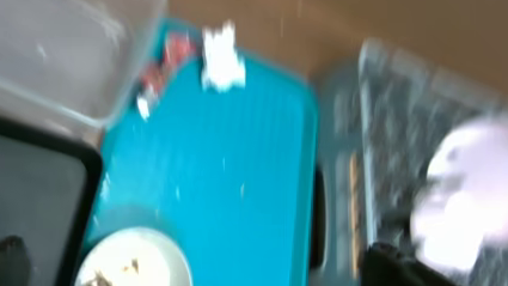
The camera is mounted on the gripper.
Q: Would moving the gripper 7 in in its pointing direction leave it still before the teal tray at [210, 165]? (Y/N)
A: Y
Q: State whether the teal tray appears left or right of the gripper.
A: Compared with the jaws, the teal tray is off to the right.
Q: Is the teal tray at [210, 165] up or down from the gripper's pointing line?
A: To aim directly at the teal tray at [210, 165], the end effector must shift, in its own frame, down.
